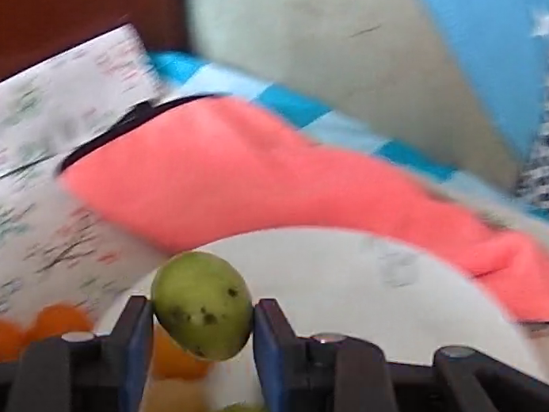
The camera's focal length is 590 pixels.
(1) Is the green fruit at (200, 295) narrow enough to fit between gripper fingers opened all the way to 1 centimeter?
Solution: no
(2) To reach the white plate at (390, 295), which way would the coral towel at (200, 170) need to slide across the image, right or left?
Solution: right
(3) Tell me whether the coral towel at (200, 170) needs to go down or up in the image to reach the white plate at (390, 295).
Solution: down
